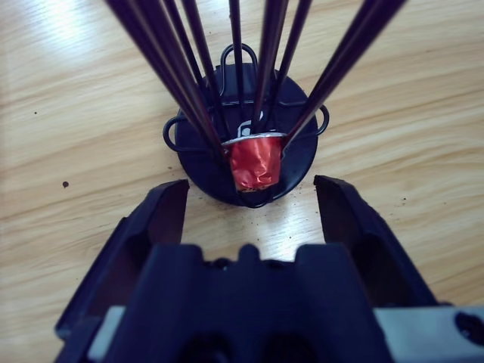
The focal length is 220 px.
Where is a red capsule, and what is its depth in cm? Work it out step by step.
Position in the image: (255, 163)
Edges: (230, 168), (281, 156)
Apparent size = sqrt((281 - 230)^2 + (168 - 156)^2) = 52 px
Physical size ≈ 3.1 cm
Distance from the camera = focal length * physical size / apparent size = 220 * 3.1 / 52 = 13.1 cm
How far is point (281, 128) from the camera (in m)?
0.170
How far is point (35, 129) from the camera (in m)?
0.177
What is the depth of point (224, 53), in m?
0.163
